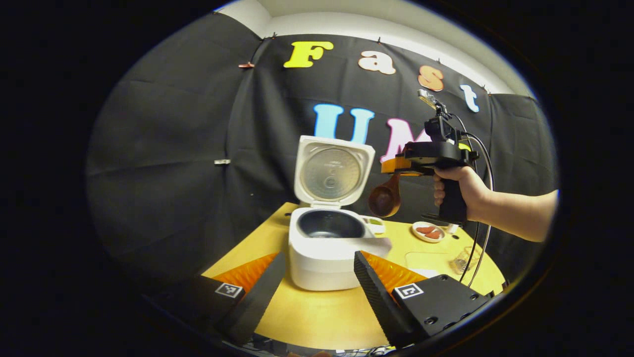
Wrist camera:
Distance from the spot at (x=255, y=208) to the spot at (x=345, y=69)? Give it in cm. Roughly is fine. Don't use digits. One hundred twelve centimetres.
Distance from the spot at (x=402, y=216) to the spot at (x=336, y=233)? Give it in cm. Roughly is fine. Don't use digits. Fifty-three centimetres.
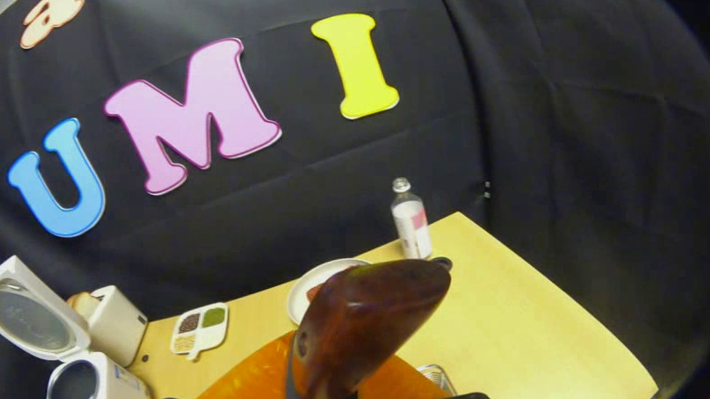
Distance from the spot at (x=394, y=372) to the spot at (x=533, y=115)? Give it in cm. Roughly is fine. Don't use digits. Eighty-two centimetres.
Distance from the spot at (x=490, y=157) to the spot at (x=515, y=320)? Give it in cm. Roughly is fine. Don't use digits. Sixty-five centimetres.
